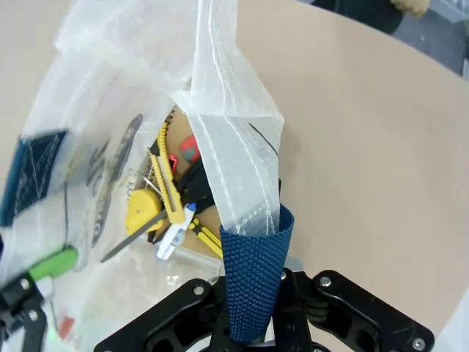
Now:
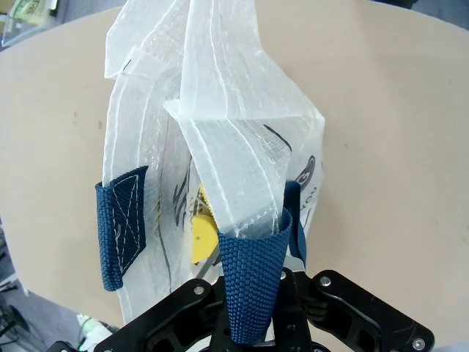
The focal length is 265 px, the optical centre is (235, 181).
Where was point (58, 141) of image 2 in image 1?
[32, 94]
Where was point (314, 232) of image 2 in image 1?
hidden
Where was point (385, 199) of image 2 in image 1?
[333, 206]
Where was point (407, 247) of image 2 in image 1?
[349, 258]
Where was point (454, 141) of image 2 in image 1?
[412, 164]
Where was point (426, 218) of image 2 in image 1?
[372, 232]
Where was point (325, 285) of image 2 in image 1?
on the gripper
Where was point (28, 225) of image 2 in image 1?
out of view
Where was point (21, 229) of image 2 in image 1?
out of view
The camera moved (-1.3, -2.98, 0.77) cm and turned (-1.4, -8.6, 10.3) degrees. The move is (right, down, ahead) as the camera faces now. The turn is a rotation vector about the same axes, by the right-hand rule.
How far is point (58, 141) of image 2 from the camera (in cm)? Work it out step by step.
In image 1: (32, 94)
Lens distortion: too large to triangulate
Estimated depth ≈ 38.4 cm
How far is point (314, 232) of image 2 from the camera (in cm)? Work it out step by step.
In image 1: hidden, so can't triangulate
Estimated depth ≈ 36.1 cm
